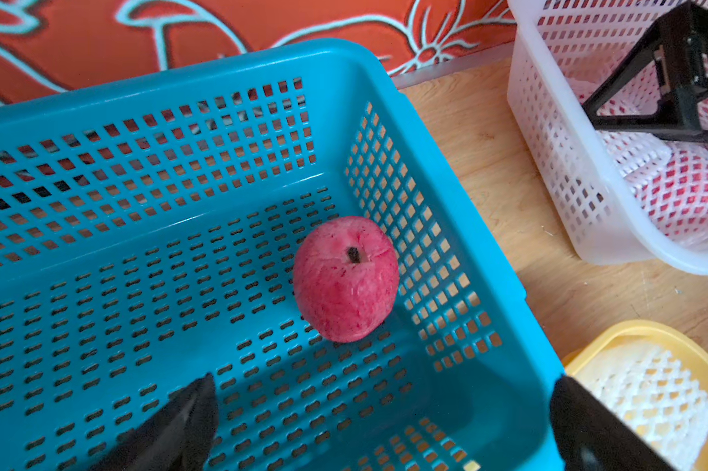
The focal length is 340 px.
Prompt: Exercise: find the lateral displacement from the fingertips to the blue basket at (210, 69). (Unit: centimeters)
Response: Left 10.8 cm

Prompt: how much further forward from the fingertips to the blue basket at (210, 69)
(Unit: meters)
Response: 0.160 m

